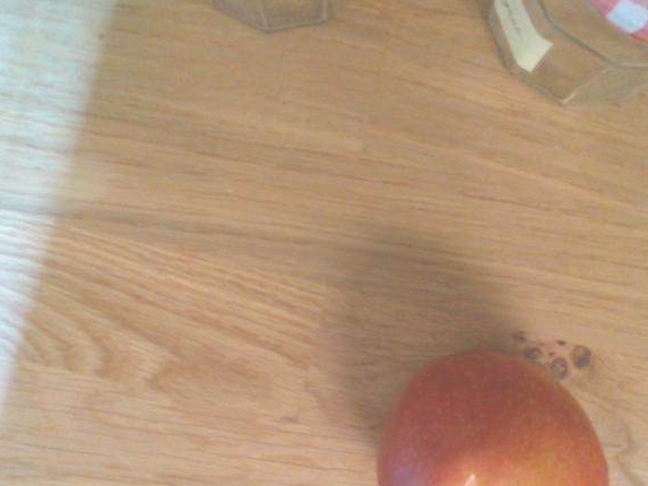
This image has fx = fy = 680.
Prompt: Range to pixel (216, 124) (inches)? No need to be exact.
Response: 10 inches.

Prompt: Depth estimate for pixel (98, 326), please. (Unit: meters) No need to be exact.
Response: 0.25 meters.

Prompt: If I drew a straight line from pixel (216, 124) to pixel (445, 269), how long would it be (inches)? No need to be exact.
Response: 4 inches.

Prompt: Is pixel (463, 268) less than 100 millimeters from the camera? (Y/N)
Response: N.

